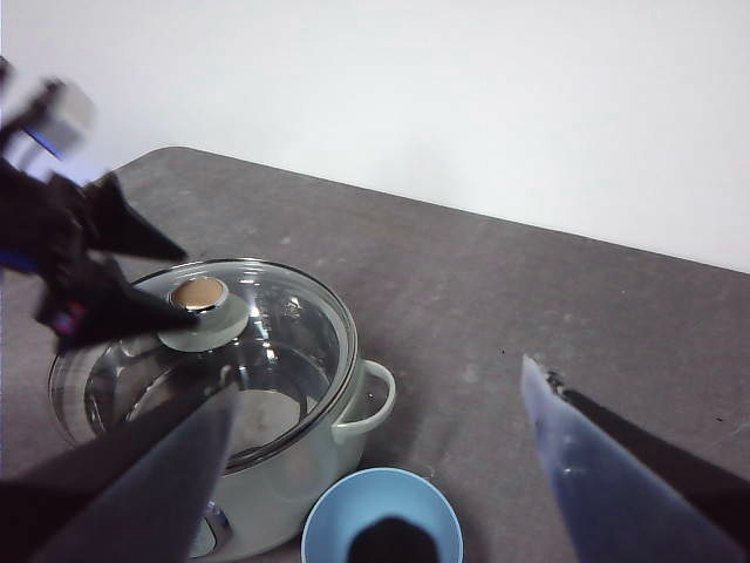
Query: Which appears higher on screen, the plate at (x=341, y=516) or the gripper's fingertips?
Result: The gripper's fingertips are higher in the camera image.
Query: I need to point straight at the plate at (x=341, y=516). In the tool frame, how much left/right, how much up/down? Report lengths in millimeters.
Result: Move the gripper 34 mm left and 262 mm down.
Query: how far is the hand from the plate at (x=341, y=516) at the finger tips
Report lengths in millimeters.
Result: Something like 341 mm.
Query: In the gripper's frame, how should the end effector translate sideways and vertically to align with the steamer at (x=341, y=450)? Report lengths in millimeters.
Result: Shift 33 mm left and 205 mm down.
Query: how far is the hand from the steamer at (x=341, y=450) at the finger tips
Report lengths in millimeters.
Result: Something like 307 mm.
